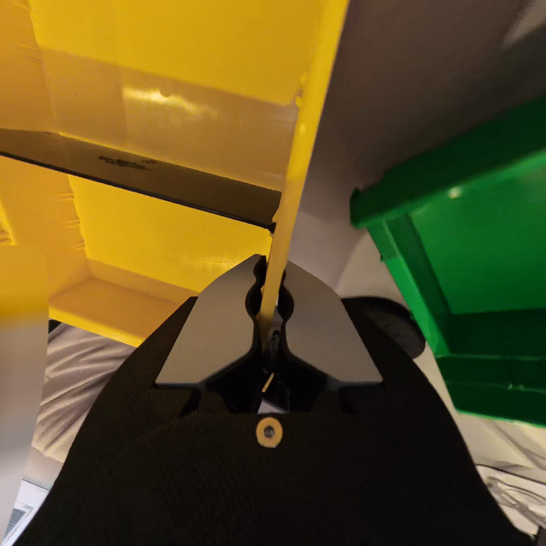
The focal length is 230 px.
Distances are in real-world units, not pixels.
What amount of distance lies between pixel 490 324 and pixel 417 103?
222 mm

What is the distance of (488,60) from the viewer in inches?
5.17

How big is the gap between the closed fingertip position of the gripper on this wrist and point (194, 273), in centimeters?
8.8

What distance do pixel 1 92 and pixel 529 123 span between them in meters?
0.29

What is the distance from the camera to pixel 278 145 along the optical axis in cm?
14.4

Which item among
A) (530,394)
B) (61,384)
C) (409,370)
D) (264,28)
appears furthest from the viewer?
(61,384)

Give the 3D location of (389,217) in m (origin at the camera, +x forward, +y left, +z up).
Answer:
(0.124, -0.063, 0.030)

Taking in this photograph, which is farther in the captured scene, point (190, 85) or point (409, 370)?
point (190, 85)

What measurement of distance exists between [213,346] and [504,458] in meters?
0.66

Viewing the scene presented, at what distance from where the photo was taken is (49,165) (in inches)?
4.68

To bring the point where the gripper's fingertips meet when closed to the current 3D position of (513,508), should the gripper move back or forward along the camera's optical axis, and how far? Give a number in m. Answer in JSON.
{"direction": "forward", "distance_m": 0.502}

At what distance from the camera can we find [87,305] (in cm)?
20.4

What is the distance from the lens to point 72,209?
0.647ft

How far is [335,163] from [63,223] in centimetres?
23.9

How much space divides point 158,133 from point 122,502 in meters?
0.18

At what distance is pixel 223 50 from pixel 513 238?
24.9 cm

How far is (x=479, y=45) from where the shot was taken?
0.13 metres

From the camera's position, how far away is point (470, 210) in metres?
0.18

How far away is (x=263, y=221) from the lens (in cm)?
10.3

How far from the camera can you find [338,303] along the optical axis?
93 mm

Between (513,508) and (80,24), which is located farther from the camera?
(513,508)

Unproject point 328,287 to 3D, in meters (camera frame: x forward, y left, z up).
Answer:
(0.102, -0.025, -0.007)

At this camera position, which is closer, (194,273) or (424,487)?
(424,487)

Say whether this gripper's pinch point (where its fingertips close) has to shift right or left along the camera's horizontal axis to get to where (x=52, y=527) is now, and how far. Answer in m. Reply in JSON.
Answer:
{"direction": "left", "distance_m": 0.038}

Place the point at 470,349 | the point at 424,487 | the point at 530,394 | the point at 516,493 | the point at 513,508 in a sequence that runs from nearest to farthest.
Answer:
the point at 424,487 < the point at 530,394 < the point at 470,349 < the point at 516,493 < the point at 513,508

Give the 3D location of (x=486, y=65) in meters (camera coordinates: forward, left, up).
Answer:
(0.132, -0.124, 0.120)

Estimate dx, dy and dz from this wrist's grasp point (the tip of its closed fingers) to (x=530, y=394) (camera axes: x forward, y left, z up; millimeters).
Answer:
(42, -212, -106)
